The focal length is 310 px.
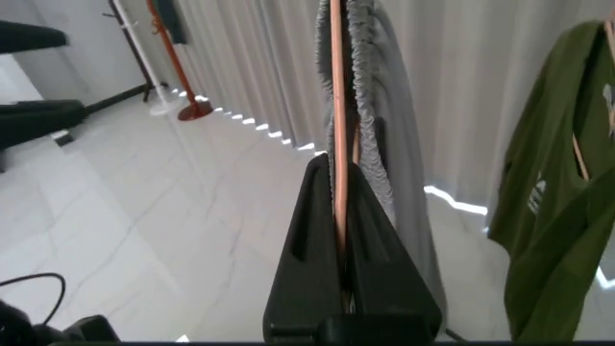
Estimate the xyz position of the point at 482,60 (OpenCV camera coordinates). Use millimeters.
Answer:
(622, -399, 1073)

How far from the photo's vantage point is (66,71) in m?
3.164

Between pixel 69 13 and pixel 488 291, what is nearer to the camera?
pixel 488 291

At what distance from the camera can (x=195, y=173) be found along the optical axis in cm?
216.3

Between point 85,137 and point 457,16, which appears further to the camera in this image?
point 85,137

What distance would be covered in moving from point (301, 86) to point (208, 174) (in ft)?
2.868

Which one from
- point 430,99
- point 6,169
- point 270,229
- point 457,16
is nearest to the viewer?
point 457,16

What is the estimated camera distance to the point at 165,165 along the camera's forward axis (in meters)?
2.319

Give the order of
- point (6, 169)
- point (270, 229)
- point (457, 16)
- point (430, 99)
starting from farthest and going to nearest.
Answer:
point (6, 169) > point (270, 229) > point (430, 99) > point (457, 16)

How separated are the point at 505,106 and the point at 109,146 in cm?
300.5

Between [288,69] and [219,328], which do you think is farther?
[288,69]

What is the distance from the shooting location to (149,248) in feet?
5.396

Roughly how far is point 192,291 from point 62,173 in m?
1.973

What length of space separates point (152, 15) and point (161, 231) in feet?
6.112

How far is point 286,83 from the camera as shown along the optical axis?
1898 mm

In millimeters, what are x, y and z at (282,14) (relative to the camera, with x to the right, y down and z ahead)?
(-120, -836, 1615)

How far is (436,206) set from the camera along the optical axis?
5.034 feet

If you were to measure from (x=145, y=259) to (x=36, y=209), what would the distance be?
126.0cm

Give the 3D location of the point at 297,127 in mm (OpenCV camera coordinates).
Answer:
(-57, -313, 2093)

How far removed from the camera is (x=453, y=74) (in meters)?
1.186

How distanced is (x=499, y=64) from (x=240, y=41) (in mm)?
1584

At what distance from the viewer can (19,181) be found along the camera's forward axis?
2.581 meters

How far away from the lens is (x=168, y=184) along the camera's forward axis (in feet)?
6.918
